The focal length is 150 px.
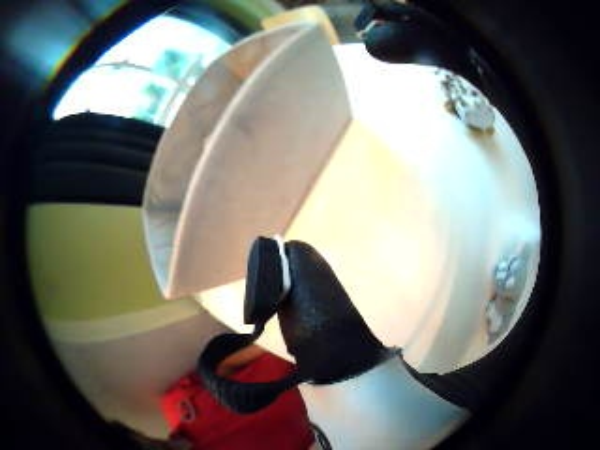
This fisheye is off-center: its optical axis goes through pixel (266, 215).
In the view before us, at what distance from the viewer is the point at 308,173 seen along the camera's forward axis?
198mm

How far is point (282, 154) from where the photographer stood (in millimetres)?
145

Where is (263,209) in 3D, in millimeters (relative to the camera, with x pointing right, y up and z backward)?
(-4, 8, -173)

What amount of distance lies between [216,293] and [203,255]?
0.929 feet

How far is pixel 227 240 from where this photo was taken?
6.24 inches

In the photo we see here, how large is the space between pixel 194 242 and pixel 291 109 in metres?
0.16

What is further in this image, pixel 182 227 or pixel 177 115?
pixel 177 115

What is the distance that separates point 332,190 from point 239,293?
11.63 inches

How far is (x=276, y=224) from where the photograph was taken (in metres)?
0.21

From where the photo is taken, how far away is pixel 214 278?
0.588 ft

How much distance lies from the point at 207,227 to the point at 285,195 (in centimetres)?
10.8

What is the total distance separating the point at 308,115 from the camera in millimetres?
135

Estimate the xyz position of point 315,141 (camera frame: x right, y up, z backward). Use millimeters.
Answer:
(63, 95, -169)

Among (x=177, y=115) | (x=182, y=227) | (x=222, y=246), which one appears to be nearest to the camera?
(x=182, y=227)

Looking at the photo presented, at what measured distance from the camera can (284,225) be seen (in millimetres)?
234

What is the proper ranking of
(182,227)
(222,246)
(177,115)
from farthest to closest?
(177,115), (222,246), (182,227)

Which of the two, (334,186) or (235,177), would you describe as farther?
(334,186)

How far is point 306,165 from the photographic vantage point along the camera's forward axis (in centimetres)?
18.6

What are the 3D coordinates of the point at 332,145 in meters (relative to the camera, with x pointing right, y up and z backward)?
(0.103, 0.109, -0.200)

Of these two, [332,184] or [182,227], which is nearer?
[182,227]

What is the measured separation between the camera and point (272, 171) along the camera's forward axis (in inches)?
5.91

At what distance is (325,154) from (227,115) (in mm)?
162
